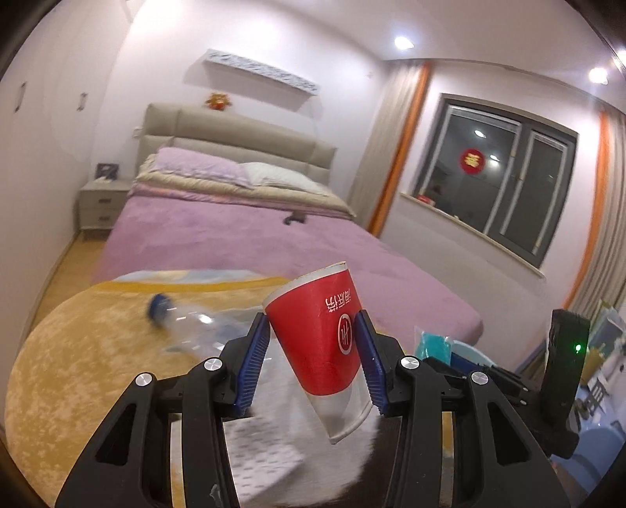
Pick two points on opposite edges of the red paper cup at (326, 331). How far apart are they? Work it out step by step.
True span ≈ 3.7 cm
Opposite edges: (282, 349), (353, 321)
Span in pixels = √((353 − 282)² + (349 − 321)²) = 76 px
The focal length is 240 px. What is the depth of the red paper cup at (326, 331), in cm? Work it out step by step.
Distance from the camera = focal length × true span / span in pixels = 240 × 3.7 / 76 = 11.7 cm
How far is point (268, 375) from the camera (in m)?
0.256
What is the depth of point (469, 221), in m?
1.867
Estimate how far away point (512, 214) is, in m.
1.506
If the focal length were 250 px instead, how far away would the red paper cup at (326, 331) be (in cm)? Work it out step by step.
Distance from the camera = focal length × true span / span in pixels = 250 × 3.7 / 76 = 12.2 cm
